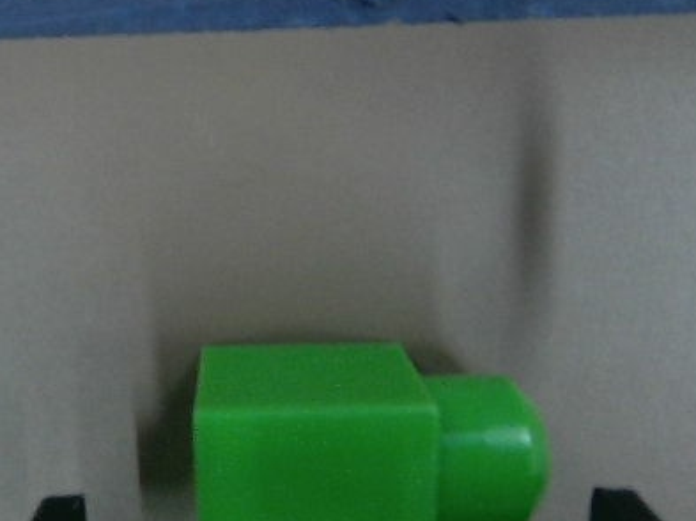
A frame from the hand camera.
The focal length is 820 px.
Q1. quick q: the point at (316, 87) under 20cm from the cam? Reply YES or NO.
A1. YES.

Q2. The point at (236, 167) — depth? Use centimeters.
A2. Around 15cm.

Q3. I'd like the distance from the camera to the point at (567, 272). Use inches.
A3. Around 6in.

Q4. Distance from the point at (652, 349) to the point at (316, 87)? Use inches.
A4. Around 3in.

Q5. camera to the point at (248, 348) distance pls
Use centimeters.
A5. Around 15cm.

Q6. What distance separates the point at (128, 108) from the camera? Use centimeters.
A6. Around 14cm.

